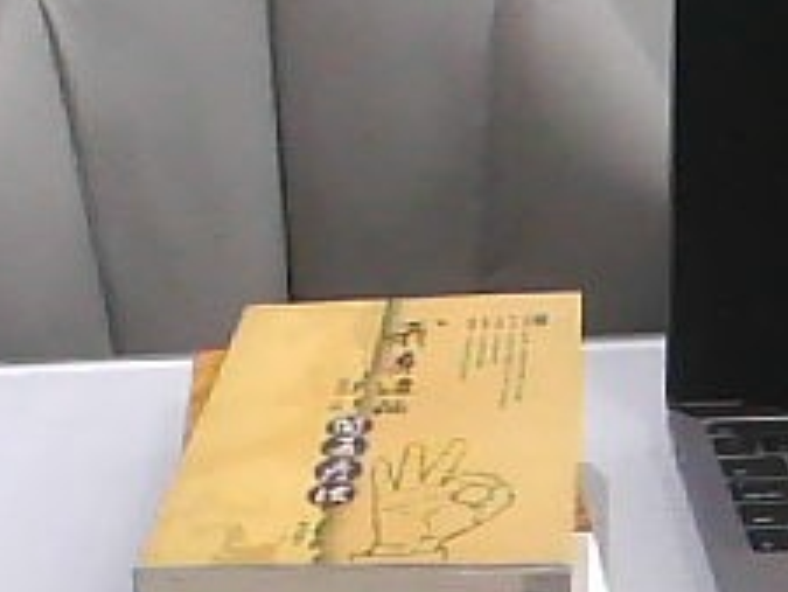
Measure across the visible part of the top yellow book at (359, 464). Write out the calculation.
Physical span ~ 14.4 cm
Edges: (180, 464), (576, 464)
Span in pixels = 576 - 180 = 396 px
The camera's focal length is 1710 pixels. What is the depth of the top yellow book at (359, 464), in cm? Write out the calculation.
Depth = focal length * physical span / span in pixels = 1710 * 14.4 / 396 = 62.2 cm
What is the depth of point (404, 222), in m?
1.10
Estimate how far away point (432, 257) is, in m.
1.10
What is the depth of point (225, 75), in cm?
107.9
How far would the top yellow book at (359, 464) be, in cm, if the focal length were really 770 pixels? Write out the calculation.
Depth = focal length * physical span / span in pixels = 770 * 14.4 / 396 = 28.0 cm
